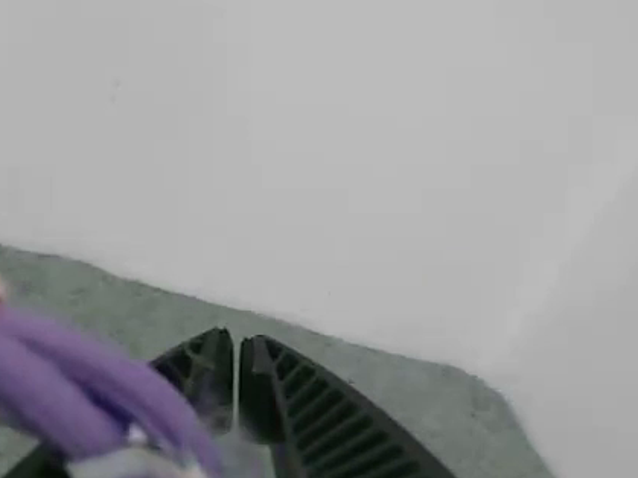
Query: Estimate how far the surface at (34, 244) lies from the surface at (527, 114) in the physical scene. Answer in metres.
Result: 0.414 metres
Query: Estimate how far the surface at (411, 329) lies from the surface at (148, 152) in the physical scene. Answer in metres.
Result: 0.320 metres
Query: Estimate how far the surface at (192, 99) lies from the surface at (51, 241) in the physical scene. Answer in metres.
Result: 0.148 metres
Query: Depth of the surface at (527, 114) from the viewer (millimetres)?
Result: 594 millimetres
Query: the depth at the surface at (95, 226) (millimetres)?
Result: 505 millimetres
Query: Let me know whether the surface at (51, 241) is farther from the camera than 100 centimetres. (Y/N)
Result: N
